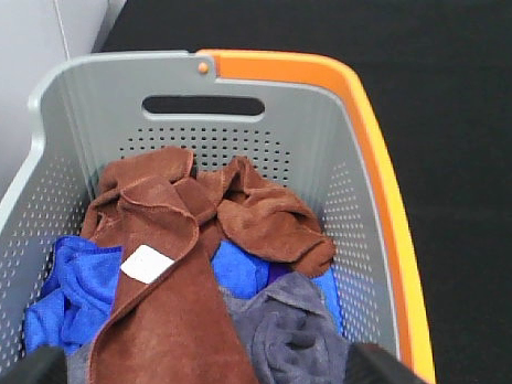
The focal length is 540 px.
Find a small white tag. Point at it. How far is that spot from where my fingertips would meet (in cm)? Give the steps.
Where the fingertips would meet: at (202, 383), depth ≈ 12.1 cm
Small white tag: at (147, 265), depth ≈ 40.8 cm
Ahead = object depth − fingertip depth = 40.8 − 12.1 = 28.7 cm
Right of the fingertips ≈ -4.2 cm
Down from the fingertips ≈ -1.3 cm
Distance = √(ahead² + right² + down²) = √(28.7² + (-4.2)² + (-1.3)²) = 29.0 cm
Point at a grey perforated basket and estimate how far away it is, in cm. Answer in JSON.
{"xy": [72, 120], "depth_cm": 49.1}
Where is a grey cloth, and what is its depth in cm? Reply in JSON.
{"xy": [300, 354], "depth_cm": 39.2}
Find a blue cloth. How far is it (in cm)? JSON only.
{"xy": [78, 292], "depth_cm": 43.3}
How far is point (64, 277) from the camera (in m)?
0.443
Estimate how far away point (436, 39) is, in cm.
84.8
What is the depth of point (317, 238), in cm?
47.6
